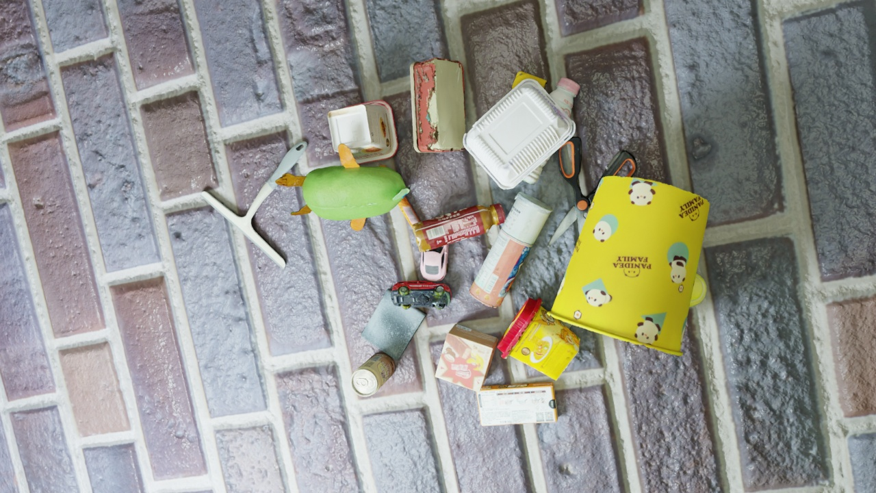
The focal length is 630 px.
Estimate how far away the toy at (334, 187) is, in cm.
120.4
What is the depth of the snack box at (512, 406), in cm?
124.3
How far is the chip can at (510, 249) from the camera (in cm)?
118.4
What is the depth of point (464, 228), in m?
1.169
